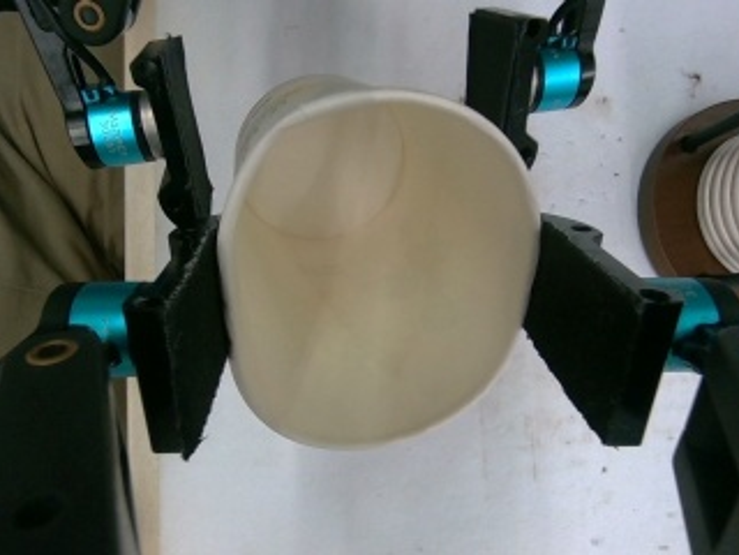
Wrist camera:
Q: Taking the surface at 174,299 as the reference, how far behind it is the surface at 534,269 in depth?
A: 0.032 m
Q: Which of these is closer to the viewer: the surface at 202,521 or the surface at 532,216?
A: the surface at 532,216
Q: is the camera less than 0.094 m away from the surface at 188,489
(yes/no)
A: no
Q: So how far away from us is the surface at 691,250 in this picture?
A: 0.236 m
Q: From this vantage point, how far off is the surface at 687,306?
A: 0.086 m
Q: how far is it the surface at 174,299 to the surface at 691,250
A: 0.239 m
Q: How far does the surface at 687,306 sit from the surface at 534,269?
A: 0.028 m
